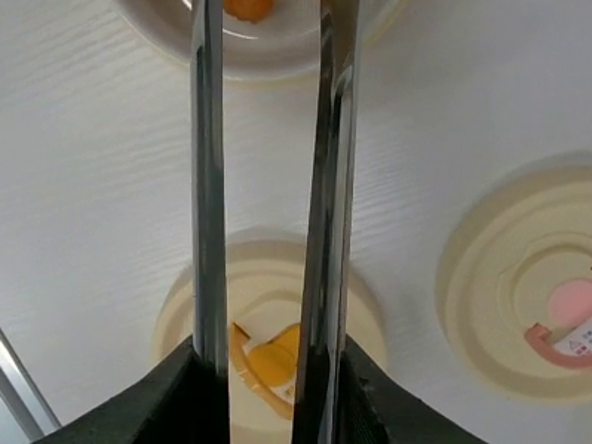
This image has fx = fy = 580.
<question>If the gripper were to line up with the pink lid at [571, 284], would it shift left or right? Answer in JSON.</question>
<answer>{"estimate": "right"}</answer>
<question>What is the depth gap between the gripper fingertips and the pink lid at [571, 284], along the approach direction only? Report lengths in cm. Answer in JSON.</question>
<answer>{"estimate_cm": 7.6}</answer>
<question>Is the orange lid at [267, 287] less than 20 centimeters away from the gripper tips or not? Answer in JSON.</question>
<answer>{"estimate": true}</answer>
